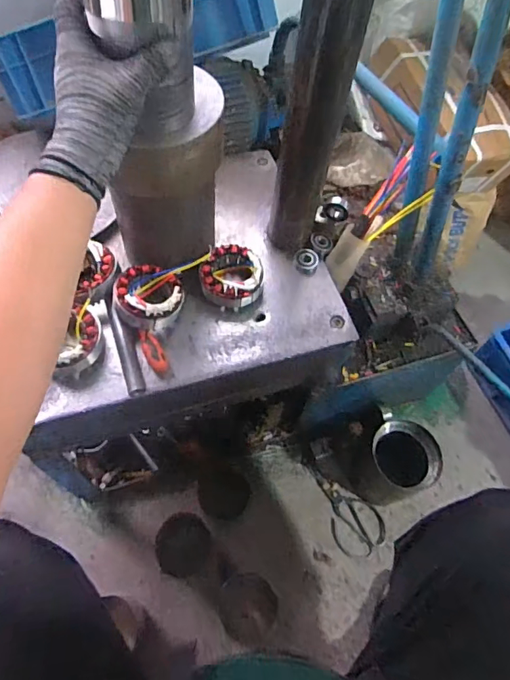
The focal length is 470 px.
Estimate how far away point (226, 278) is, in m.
0.62
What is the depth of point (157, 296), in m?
0.58
